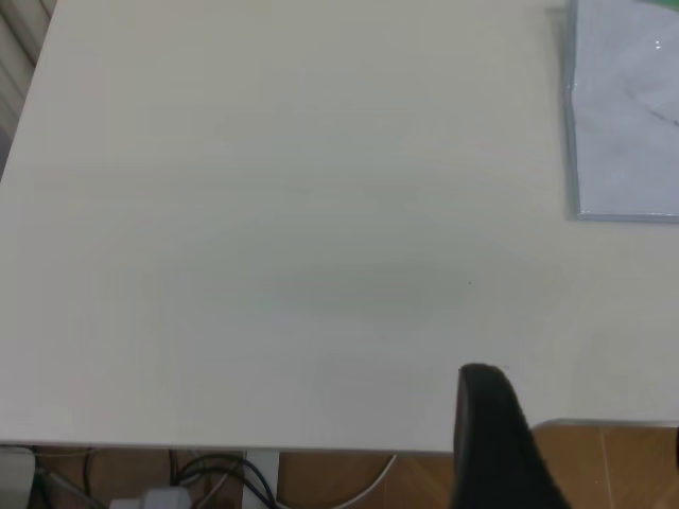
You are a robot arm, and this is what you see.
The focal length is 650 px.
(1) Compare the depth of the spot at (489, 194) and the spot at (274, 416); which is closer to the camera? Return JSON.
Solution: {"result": "spot at (274, 416)"}
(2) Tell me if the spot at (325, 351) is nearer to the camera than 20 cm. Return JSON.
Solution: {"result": false}
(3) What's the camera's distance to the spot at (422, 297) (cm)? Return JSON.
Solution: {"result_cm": 49.3}
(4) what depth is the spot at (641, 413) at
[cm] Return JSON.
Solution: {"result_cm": 45.3}
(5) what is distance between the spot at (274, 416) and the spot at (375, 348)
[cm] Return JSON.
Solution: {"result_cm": 8.7}
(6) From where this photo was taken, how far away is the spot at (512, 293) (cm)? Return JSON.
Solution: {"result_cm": 49.3}
